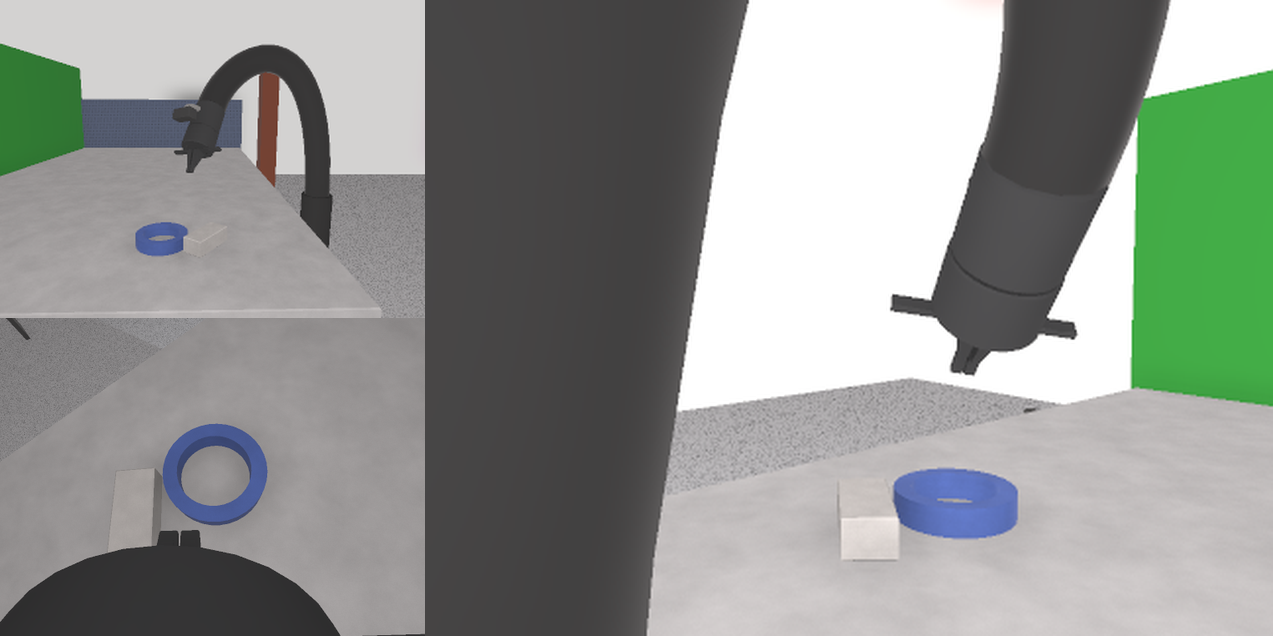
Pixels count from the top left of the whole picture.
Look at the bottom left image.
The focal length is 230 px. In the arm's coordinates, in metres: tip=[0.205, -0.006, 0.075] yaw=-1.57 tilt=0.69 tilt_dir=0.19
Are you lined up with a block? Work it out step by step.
Block: at (135, 509)
Going straight down, the gripper lands at: (207, 549)
Error right in the image ≈ -0.066 m
Error up in the image ≈ 0.036 m
Image right, in the arm's axes = (cos(yaw), sin(yaw)) = (cos(-1.57), sin(-1.57)) = (0.001, -1.000)
Image up, in the arm's axes = (-sin(yaw), cos(yaw)) = (1.000, 0.001)
Move = error right · image right + error up · image up = -0.066 · (0.001, -1.000) + 0.036 · (1.000, 0.001) = (0.036, 0.066) m
Target = tip + move = (0.205, -0.006) + (0.036, 0.066) = (0.241, 0.060) m
Distance to move = √(0.036² + 0.066²) = 0.075 m
Lined up (within 0.02 m)? 0.075 ≥ 0.02, so no
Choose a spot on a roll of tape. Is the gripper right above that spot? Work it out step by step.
Roll of tape: at (204, 441)
Going straight down, the gripper lands at: (207, 549)
Error right in the image ≈ 0.002 m
Error up in the image ≈ 0.112 m
Image right, in the arm's axes = (cos(yaw), sin(yaw)) = (cos(-1.57), sin(-1.57)) = (0.001, -1.000)
Image up, in the arm's axes = (-sin(yaw), cos(yaw)) = (1.000, 0.001)
Move = error right · image right + error up · image up = 0.002 · (0.001, -1.000) + 0.112 · (1.000, 0.001) = (0.112, -0.002) m
Target = tip + move = (0.205, -0.006) + (0.112, -0.002) = (0.317, -0.008) m
Distance to move = √(0.112² + (-0.002)²) = 0.112 m
Lined up (within 0.02 m)? 0.112 ≥ 0.02, so no
